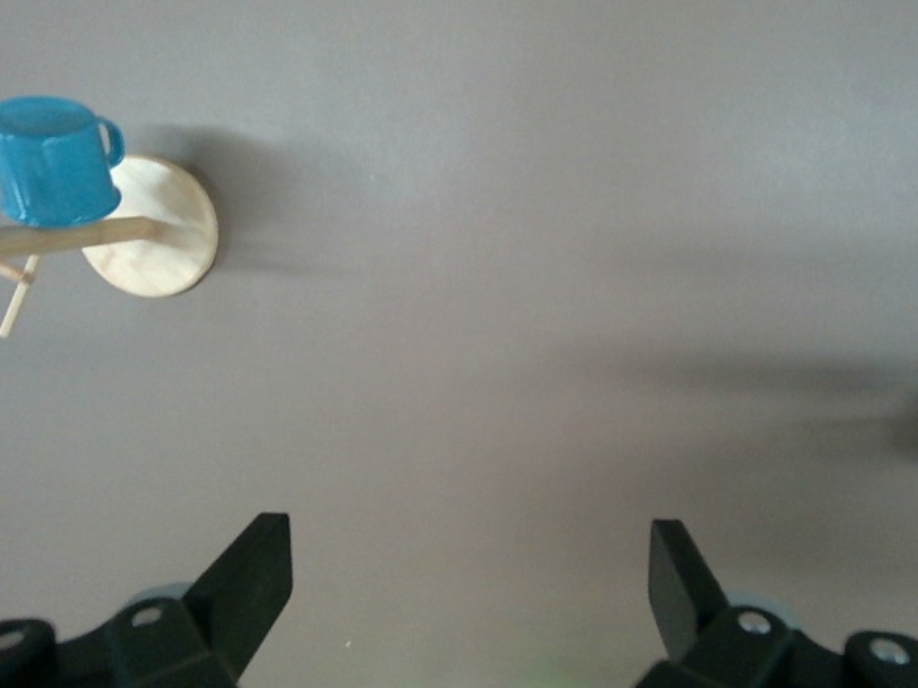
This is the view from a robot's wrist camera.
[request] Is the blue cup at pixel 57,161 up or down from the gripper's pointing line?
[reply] up
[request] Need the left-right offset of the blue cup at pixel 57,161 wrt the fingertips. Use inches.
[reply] left 11.7 in
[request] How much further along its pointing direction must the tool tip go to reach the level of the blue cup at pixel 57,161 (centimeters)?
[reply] 26.1 cm
